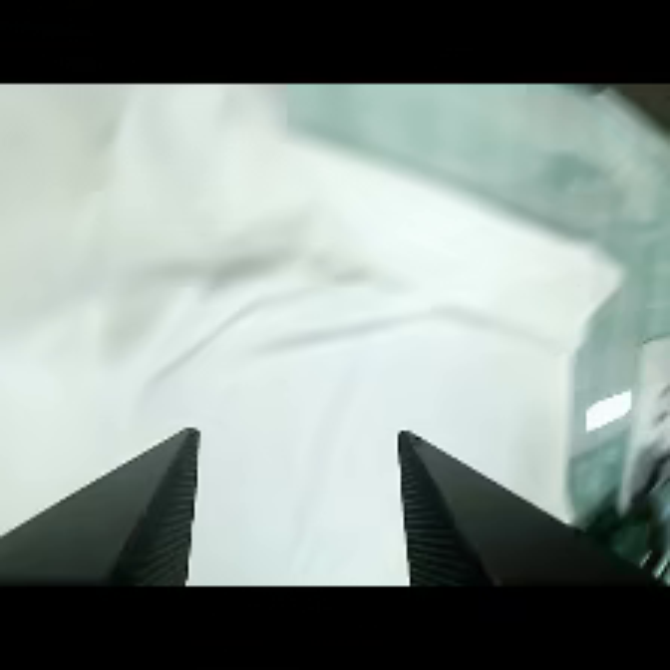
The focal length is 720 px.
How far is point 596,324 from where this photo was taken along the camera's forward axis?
0.708 meters

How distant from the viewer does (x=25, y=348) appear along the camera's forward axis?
0.262 m

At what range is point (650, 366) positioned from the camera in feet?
2.861

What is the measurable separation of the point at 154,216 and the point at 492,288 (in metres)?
0.309

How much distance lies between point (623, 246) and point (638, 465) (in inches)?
12.26

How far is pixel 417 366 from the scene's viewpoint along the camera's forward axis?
471 mm

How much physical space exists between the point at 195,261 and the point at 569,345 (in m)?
0.453

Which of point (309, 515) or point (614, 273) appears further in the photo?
point (614, 273)

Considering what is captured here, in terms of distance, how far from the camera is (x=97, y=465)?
29.5 cm

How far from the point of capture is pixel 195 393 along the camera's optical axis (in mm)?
329

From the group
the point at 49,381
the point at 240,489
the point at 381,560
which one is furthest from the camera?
the point at 381,560

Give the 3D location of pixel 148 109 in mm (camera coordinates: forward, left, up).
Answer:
(287, 66, 95)

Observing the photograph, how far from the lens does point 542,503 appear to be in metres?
0.683

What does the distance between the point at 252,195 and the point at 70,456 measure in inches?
5.64

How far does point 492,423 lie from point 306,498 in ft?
0.724

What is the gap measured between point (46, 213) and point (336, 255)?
0.170 metres

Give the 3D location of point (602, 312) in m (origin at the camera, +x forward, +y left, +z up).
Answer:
(0.716, -0.289, 0.034)

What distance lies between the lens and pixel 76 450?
28.6 centimetres

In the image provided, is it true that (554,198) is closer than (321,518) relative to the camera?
No

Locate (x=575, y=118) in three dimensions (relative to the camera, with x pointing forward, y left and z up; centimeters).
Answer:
(59.8, -21.9, 19.1)

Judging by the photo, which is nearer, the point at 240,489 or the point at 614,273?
the point at 240,489

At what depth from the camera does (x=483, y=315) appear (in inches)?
20.84

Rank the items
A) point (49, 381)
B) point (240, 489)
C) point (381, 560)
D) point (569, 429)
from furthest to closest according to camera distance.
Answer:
point (569, 429) > point (381, 560) > point (240, 489) > point (49, 381)
